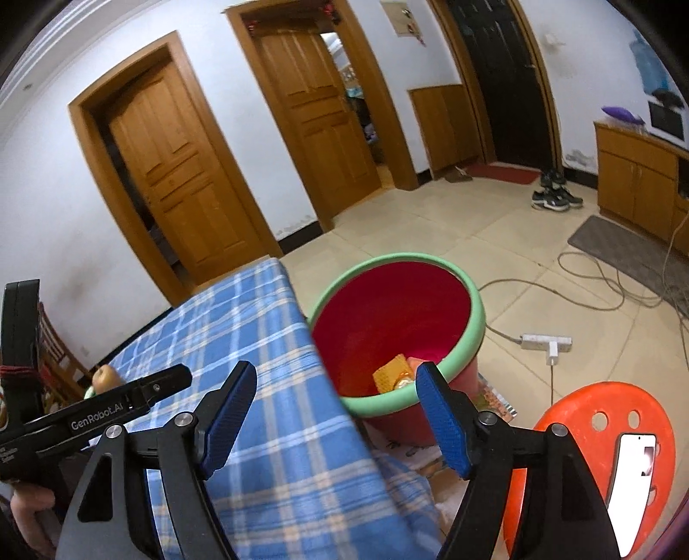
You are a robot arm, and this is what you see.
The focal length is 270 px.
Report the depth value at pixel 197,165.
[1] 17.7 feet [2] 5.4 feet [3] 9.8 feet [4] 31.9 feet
[2]

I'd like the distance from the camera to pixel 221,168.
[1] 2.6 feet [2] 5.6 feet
[2]

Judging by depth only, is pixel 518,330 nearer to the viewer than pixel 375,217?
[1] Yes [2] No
[1]

